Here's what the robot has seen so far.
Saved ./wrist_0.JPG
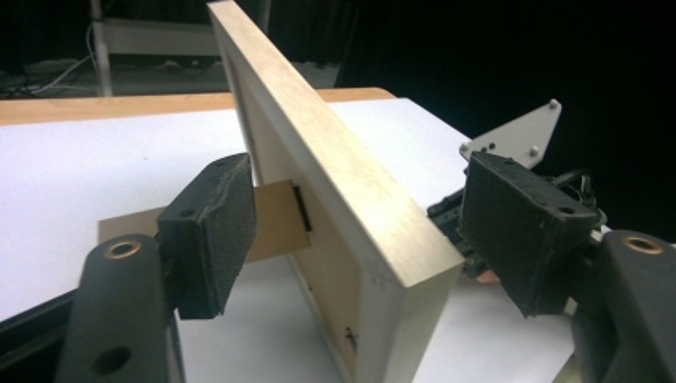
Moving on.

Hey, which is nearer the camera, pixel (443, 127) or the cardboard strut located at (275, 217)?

The cardboard strut located at (275, 217)

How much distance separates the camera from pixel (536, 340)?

33.2 centimetres

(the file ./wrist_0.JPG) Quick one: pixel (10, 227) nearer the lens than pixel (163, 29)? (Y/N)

Y

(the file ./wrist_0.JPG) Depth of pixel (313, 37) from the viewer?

237.3 centimetres

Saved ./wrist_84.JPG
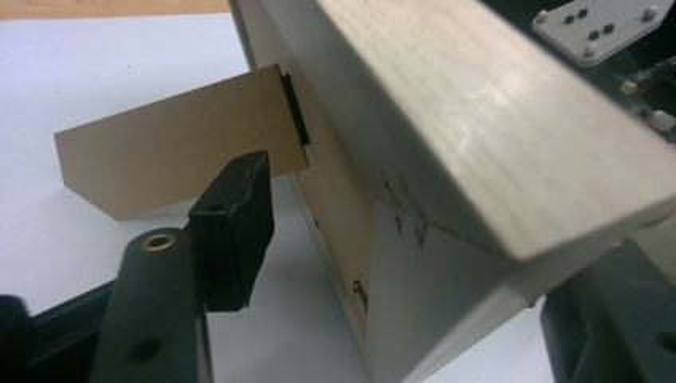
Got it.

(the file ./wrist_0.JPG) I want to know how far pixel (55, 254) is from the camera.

26.7 centimetres

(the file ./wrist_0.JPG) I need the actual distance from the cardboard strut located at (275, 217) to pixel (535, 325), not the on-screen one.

30.5 centimetres

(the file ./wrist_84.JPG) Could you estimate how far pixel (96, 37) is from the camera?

34.5 centimetres

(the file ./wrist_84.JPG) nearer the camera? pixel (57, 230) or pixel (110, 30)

Pixel (57, 230)

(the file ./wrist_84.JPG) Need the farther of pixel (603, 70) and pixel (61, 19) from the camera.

Pixel (61, 19)

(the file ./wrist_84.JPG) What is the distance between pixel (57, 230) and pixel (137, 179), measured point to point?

6.4 centimetres

